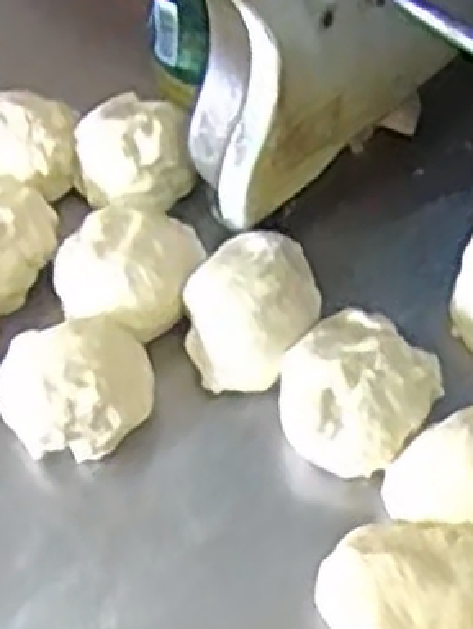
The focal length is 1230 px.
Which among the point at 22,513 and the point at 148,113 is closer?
the point at 22,513

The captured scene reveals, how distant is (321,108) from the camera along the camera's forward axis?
0.59 meters

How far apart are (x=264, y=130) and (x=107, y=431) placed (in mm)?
154

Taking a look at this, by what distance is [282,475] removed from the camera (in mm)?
558

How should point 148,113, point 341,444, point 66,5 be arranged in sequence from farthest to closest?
point 66,5, point 148,113, point 341,444

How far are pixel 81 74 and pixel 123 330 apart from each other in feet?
0.77

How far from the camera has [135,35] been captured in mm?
742

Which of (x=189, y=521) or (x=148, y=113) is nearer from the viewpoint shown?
(x=189, y=521)

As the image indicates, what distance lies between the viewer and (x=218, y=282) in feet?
1.90

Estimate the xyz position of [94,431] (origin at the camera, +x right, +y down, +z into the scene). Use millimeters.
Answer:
(-63, 52, 541)

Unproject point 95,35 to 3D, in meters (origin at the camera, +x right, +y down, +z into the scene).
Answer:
(-0.083, -0.163, 0.747)

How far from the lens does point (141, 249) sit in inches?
23.23

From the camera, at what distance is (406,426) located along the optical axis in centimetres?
53.7

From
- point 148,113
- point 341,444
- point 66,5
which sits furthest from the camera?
point 66,5

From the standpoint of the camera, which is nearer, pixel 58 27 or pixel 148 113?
pixel 148 113

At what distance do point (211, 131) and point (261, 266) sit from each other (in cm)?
6.7

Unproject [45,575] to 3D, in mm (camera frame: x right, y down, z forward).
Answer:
(-87, 118, 548)

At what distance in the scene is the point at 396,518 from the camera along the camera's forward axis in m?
0.53

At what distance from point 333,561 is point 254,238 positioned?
168 mm

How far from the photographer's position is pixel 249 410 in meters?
0.58

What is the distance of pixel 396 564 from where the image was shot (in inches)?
19.08

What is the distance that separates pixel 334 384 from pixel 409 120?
0.18 meters

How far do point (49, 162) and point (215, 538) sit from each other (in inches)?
8.41
